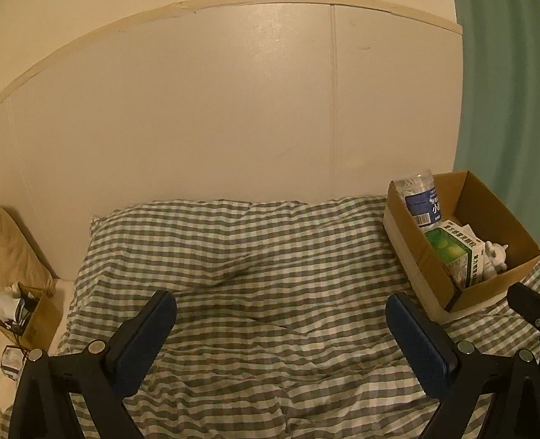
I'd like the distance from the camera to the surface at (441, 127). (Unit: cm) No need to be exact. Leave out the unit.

45

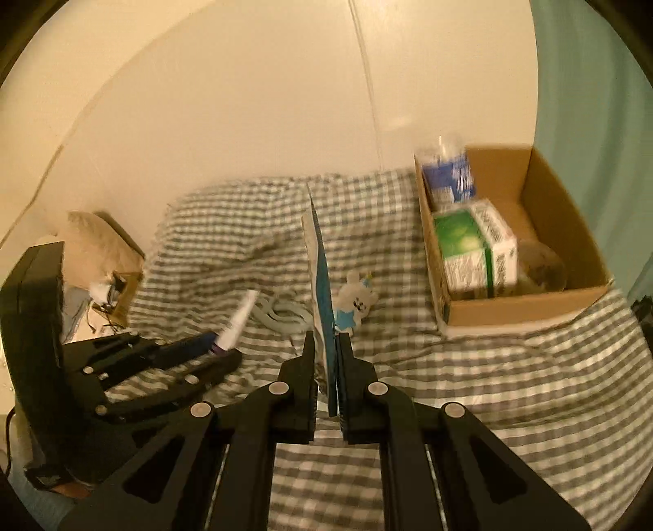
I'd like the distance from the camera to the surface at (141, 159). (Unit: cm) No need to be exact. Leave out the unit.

47

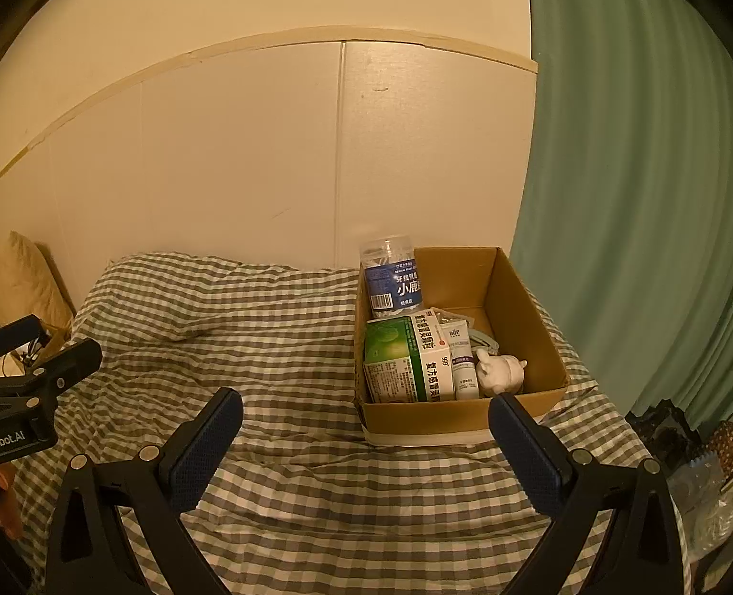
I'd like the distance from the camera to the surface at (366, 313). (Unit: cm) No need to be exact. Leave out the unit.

31

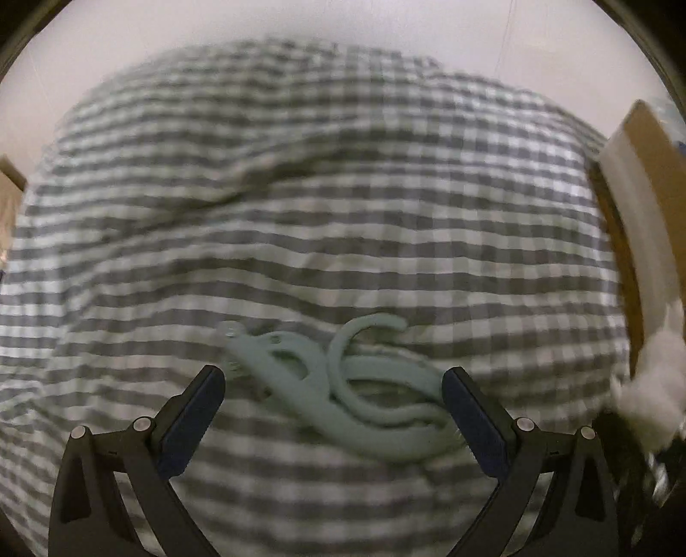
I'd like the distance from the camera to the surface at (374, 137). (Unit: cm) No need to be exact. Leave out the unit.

15

